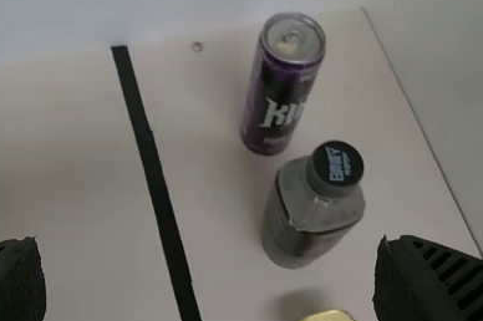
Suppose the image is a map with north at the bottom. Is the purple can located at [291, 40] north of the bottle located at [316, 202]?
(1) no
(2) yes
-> (1) no
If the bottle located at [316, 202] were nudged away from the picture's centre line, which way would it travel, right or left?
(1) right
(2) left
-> (1) right
